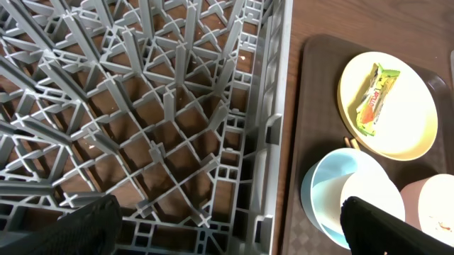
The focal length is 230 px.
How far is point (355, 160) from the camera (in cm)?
30.5
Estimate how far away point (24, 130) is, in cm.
25.2
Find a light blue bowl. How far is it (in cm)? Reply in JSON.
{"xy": [341, 161], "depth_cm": 30.9}
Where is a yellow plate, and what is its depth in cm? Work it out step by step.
Position in the image: (402, 140)
Edges: (347, 66), (428, 148)
Size in the image = √((428 - 347)² + (148 - 66)²) = 115 px
Actual size ≈ 17.9 cm
Depth = focal length · actual size / size in the image = 230 · 17.9 / 115 = 35.8 cm
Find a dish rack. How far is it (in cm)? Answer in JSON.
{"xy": [142, 94], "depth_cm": 29.9}
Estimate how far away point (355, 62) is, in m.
0.38
